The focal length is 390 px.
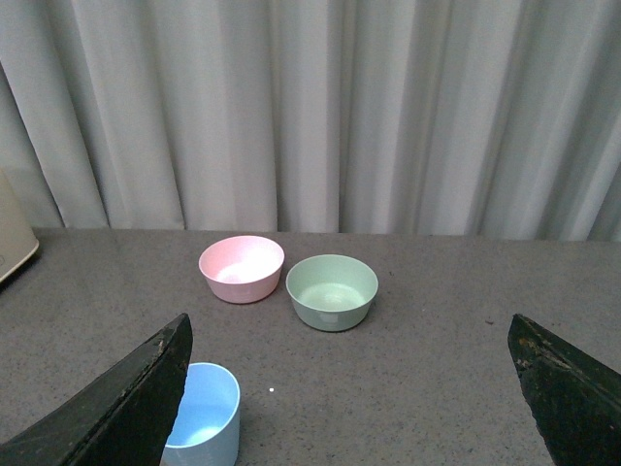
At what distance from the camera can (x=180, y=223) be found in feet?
2.42

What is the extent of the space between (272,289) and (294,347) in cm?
10.7

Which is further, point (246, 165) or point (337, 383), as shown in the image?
point (246, 165)

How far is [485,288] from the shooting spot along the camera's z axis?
22.54 inches

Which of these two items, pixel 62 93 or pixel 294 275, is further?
pixel 62 93

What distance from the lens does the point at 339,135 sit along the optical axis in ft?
2.11

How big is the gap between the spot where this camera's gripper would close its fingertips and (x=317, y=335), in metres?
0.40

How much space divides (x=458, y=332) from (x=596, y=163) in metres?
0.42

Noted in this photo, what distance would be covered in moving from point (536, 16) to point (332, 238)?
1.509ft

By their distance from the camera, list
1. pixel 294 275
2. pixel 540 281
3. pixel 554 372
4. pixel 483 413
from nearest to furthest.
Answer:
pixel 554 372, pixel 483 413, pixel 294 275, pixel 540 281

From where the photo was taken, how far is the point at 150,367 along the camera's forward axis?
77 mm

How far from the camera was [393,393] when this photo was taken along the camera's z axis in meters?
0.41

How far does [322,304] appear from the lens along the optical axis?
540 mm

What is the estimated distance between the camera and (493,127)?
0.62m

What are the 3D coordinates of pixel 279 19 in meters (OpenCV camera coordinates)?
(-0.045, -0.319, 0.562)

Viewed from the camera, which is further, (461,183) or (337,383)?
(461,183)

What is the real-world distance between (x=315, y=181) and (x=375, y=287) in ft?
0.82

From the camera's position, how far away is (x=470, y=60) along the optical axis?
58.3 centimetres

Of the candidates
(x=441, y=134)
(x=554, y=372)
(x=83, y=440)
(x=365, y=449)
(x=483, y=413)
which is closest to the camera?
(x=83, y=440)

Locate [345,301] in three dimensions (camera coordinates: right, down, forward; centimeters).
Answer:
(4.9, 8.9, 54.4)

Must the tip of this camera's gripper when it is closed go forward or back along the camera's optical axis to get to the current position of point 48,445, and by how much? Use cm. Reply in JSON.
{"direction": "back", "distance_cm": 4.1}

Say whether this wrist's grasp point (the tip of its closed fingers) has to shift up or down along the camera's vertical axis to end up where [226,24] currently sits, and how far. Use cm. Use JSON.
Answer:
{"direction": "up", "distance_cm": 32.1}

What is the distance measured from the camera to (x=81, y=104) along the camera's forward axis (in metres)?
0.62

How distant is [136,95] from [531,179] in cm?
67.1

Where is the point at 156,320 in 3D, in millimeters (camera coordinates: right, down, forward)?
(-205, 111, 512)

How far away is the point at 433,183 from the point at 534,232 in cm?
22.1

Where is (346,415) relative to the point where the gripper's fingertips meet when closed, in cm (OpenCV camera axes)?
(2.9, 15.7, 28.9)
